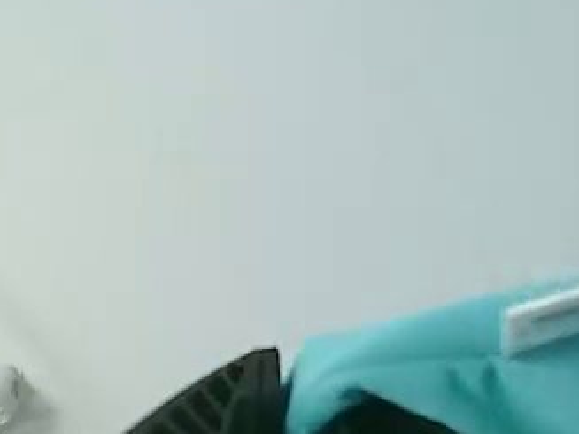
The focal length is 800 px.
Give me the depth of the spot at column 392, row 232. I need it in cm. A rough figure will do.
58 cm
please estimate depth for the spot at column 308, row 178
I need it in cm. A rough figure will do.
56 cm
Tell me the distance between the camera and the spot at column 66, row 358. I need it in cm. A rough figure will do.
60 cm
